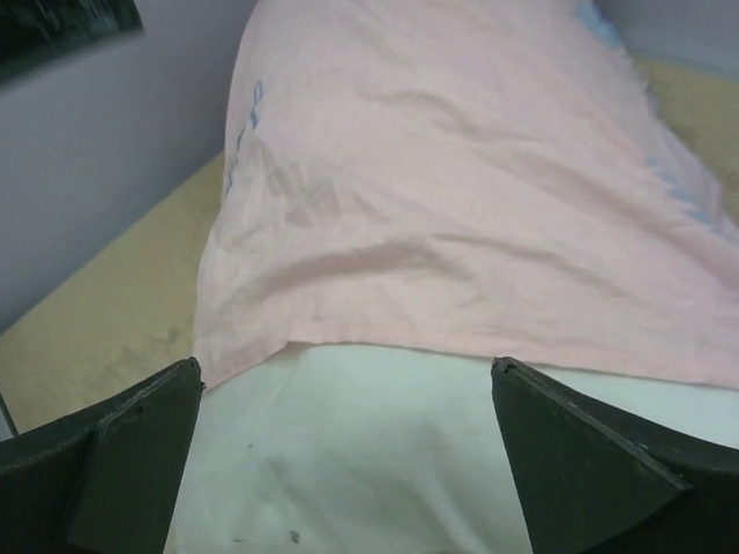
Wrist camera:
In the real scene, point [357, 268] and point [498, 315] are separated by 0.071 m, point to point.
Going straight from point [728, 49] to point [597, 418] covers 0.571 m.
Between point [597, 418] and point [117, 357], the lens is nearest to point [597, 418].
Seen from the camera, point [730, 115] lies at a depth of 0.467 m.
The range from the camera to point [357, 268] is 0.247 m.
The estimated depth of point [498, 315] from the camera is 0.221 m.
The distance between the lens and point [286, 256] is 0.263 m.
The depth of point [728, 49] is 0.503 m.
